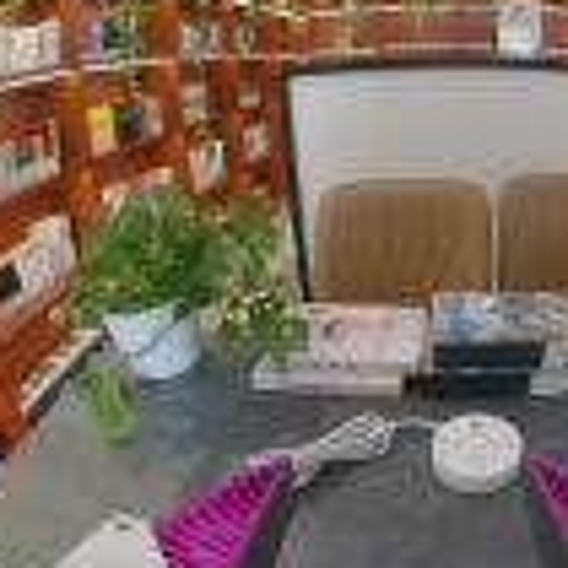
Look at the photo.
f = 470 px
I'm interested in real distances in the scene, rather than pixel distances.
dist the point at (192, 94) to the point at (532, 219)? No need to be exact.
Looks like 2426mm.
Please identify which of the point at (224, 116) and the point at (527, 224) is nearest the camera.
The point at (527, 224), by the look of it.
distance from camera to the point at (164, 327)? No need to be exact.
About 672mm.
